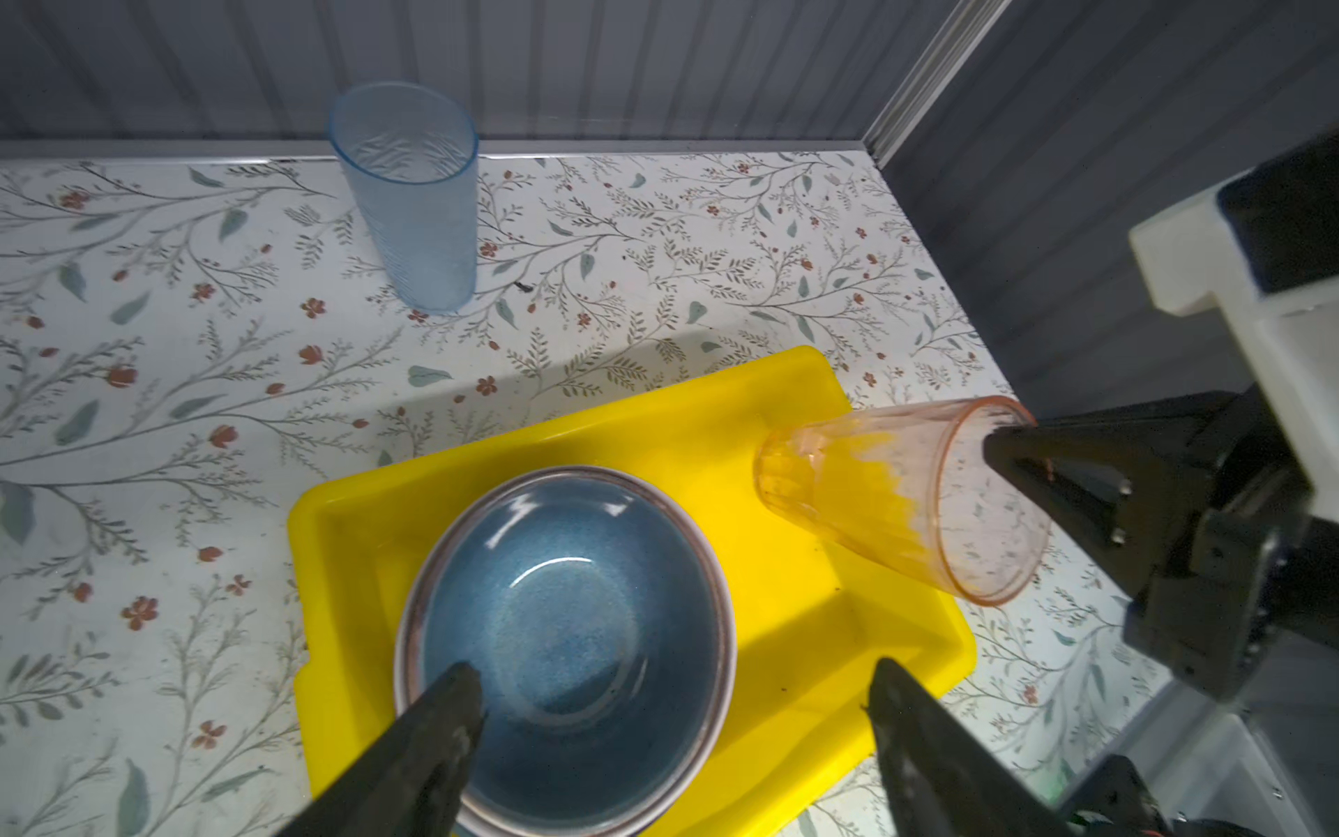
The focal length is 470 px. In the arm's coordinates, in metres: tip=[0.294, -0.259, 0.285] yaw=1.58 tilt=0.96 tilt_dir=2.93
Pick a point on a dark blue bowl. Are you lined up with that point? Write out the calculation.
Dark blue bowl: pixel (569, 588)
Spot straight below the gripper: (561, 679)
Error right in the picture ≈ 0.000 m
Error up in the picture ≈ 0.043 m
Picture right, in the arm's axes = (cos(yaw), sin(yaw)) = (cos(1.58), sin(1.58)) = (-0.009, 1.000)
Picture up, in the arm's axes = (-sin(yaw), cos(yaw)) = (-1.000, -0.009)
Move = error right × picture right + error up × picture up = 0.000 × (-0.009, 1.000) + 0.043 × (-1.000, -0.009) = (-0.043, 0.000) m
New position = tip + move = (0.294, -0.259) + (-0.043, 0.000) = (0.251, -0.259) m
Length of the move = √((-0.043)² + 0.000²) = 0.043 m
Lined up (within 0.02 m)? 0.043 ≥ 0.02, so no
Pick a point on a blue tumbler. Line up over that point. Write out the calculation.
Blue tumbler: pixel (402, 132)
Spot straight below the gripper: (561, 679)
Error right in the picture ≈ -0.143 m
Error up in the picture ≈ 0.314 m
Picture right, in the arm's axes = (cos(yaw), sin(yaw)) = (cos(1.58), sin(1.58)) = (-0.009, 1.000)
Picture up, in the arm's axes = (-sin(yaw), cos(yaw)) = (-1.000, -0.009)
Move = error right × picture right + error up × picture up = -0.143 × (-0.009, 1.000) + 0.314 × (-1.000, -0.009) = (-0.313, -0.146) m
New position = tip + move = (0.294, -0.259) + (-0.313, -0.146) = (-0.019, -0.405) m
Length of the move = √((-0.313)² + (-0.146)²) = 0.345 m
Lined up already (within 0.02 m)? 0.345 ≥ 0.02, so no
